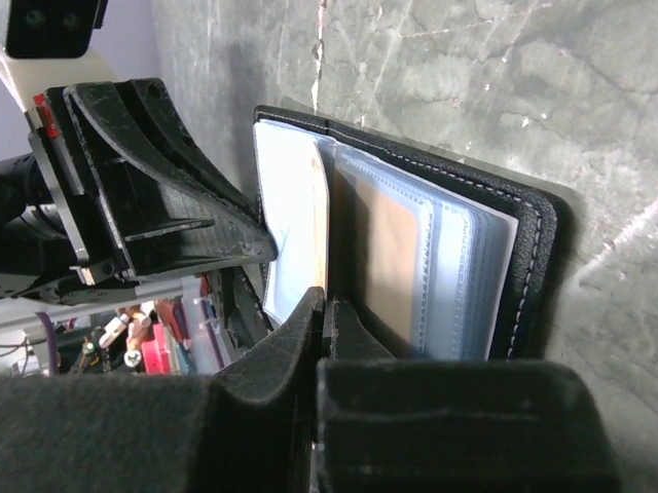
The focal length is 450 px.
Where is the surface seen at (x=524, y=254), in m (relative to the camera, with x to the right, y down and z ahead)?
(0.039, 0.002, 0.087)

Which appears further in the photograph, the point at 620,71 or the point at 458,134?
the point at 458,134

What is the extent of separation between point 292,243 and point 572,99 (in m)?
0.14

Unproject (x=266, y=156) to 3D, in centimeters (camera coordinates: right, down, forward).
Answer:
(-2.7, -3.9, 19.4)

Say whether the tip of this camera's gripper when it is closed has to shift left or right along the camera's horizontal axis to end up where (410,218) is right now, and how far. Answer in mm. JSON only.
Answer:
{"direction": "right", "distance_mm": 21}

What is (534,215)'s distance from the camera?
8.4 centimetres

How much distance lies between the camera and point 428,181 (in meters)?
0.11

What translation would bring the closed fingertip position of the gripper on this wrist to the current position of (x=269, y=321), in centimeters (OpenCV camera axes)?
(-3.9, 3.2, 14.7)

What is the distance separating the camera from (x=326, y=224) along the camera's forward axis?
0.15 meters

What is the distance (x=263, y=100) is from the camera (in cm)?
22.8

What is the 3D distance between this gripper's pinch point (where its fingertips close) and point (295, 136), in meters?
0.06

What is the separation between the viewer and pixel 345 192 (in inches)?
5.83

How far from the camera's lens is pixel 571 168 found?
0.08m

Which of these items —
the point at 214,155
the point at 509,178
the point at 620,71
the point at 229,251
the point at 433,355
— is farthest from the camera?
the point at 214,155

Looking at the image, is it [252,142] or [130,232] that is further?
[252,142]

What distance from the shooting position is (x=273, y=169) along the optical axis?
191 millimetres

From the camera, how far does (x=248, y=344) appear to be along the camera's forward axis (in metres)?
0.35

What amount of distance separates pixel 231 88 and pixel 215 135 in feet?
0.24

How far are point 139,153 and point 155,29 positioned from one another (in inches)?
17.23

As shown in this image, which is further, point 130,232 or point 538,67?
point 130,232

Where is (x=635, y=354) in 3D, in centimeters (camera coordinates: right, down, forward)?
(5.2, 1.8, 7.3)

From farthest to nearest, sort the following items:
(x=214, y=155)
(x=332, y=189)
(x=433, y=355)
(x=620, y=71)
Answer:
(x=214, y=155) → (x=332, y=189) → (x=433, y=355) → (x=620, y=71)

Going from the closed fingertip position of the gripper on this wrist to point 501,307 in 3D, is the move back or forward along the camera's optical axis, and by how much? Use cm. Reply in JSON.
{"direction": "back", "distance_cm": 5.4}

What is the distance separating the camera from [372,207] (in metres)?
0.13

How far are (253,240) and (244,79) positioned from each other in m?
0.10

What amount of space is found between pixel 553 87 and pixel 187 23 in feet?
1.22

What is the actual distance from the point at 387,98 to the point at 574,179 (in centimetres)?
6.4
